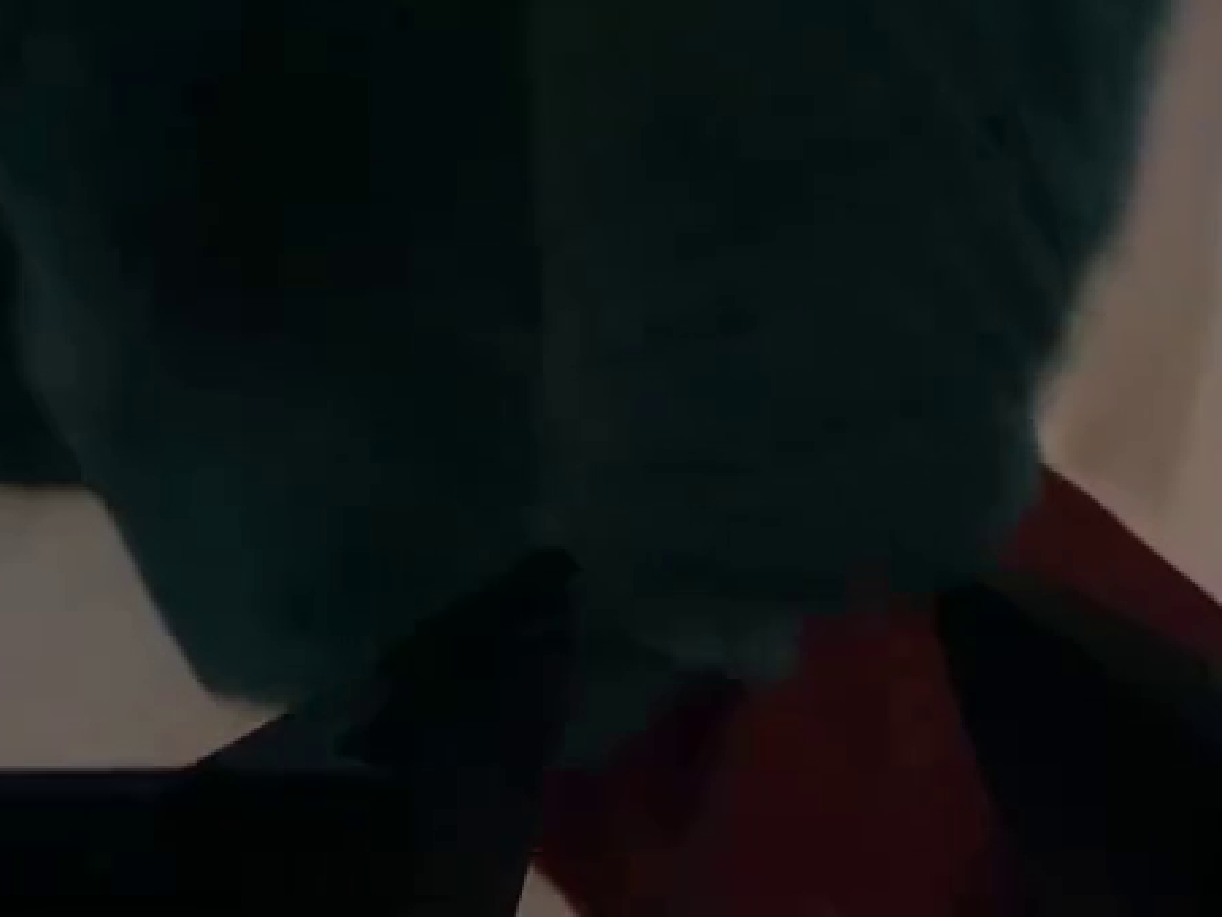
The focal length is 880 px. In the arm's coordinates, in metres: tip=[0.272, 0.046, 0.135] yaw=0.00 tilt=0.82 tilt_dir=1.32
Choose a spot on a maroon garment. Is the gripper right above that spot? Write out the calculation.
Maroon garment: pixel (790, 807)
Going straight down, the gripper lands at: (706, 632)
Gap right in the picture ≈ 0.053 m
Gap up in the picture ≈ -0.019 m
Picture right, in the arm's axes = (cos(yaw), sin(yaw)) = (cos(0.00), sin(0.00)) = (1.000, 0.000)
Picture up, in the arm's axes = (-sin(yaw), cos(yaw)) = (0.000, 1.000)
Move = gap right × picture right + gap up × picture up = 0.053 × (1.000, 0.000) + (-0.019) × (0.000, 1.000) = (0.053, -0.019) m
Goal = tip + move = (0.272, 0.046) + (0.053, -0.019) = (0.325, 0.027) m
Length of the move = √(0.053² + (-0.019)²) = 0.056 m
Lined up (within 0.02 m)? 0.056 ≥ 0.02, so no
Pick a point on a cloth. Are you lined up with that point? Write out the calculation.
Cloth: pixel (658, 334)
Going straight down, the gripper lands at: (706, 632)
Gap right in the picture ≈ -0.014 m
Gap up in the picture ≈ 0.034 m
Picture right, in the arm's axes = (cos(yaw), sin(yaw)) = (cos(0.00), sin(0.00)) = (1.000, 0.000)
Picture up, in the arm's axes = (-sin(yaw), cos(yaw)) = (0.000, 1.000)
Move = gap right × picture right + gap up × picture up = -0.014 × (1.000, 0.000) + 0.034 × (0.000, 1.000) = (-0.014, 0.034) m
Goal = tip + move = (0.272, 0.046) + (-0.014, 0.034) = (0.258, 0.080) m
Length of the move = √((-0.014)² + 0.034²) = 0.037 m
Lined up (within 0.02 m)? 0.037 ≥ 0.02, so no
